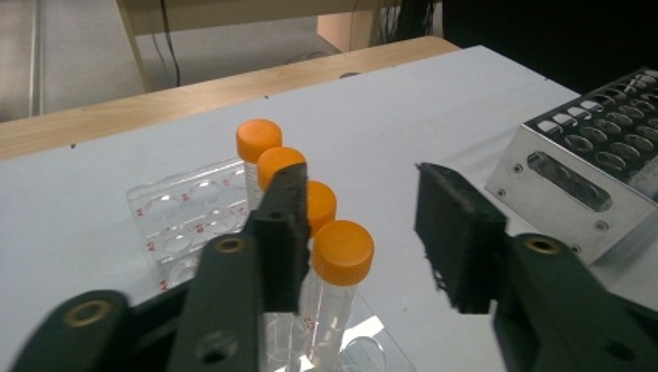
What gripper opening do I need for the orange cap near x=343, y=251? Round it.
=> 2 cm
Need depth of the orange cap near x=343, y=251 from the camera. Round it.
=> 11 cm
